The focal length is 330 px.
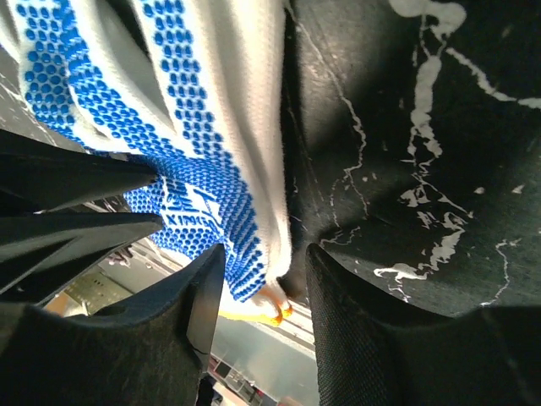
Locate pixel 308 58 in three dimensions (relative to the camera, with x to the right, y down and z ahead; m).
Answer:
(0.010, -0.039, 0.086)

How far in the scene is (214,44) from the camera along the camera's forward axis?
85mm

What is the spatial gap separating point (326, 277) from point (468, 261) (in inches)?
1.80

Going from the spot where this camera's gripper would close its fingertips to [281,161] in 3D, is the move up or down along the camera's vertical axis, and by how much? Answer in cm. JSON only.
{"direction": "up", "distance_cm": 3.5}

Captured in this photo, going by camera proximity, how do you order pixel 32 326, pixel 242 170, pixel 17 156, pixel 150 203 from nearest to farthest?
pixel 32 326
pixel 242 170
pixel 17 156
pixel 150 203

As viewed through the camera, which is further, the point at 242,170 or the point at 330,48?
the point at 242,170

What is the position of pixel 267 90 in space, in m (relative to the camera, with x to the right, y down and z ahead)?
(-0.001, -0.032, 0.091)

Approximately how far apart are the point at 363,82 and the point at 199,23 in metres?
0.04

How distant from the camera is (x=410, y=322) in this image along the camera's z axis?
0.207ft

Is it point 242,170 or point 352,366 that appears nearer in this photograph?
point 352,366

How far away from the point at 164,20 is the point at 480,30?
72 millimetres

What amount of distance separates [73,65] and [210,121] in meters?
0.05

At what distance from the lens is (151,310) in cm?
7.4

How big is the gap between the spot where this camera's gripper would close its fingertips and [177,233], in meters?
0.06

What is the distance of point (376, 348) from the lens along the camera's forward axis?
0.192ft

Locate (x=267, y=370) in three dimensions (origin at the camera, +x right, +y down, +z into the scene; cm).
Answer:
(-0.5, 24.3, 48.8)

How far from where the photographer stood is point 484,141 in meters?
0.08

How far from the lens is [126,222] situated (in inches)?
5.90

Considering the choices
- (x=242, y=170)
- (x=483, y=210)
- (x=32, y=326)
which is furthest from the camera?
(x=242, y=170)

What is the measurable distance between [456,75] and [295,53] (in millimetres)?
39

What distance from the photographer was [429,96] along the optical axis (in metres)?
0.07

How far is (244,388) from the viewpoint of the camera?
31.71 inches

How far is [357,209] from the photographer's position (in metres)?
0.12

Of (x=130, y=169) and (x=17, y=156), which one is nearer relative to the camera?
(x=17, y=156)

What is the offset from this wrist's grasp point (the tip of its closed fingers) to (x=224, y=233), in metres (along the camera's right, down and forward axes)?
(-0.019, -0.007, 0.004)

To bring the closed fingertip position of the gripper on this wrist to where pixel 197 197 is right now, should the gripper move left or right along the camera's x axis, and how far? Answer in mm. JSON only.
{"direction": "left", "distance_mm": 32}

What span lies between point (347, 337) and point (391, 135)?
0.05 meters
